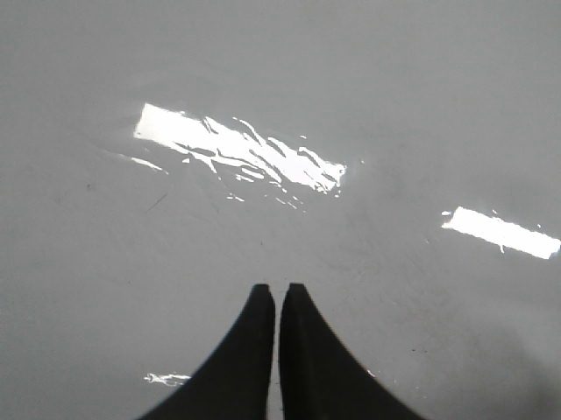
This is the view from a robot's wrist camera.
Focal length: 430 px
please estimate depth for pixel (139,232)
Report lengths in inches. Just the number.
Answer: 9.6
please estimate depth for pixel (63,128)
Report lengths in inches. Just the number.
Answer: 9.3
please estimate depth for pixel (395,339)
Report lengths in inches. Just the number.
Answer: 12.5
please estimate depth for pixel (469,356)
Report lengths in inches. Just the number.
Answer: 13.8
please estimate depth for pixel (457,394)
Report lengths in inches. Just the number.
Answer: 13.2
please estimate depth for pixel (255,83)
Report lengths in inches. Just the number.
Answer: 12.1
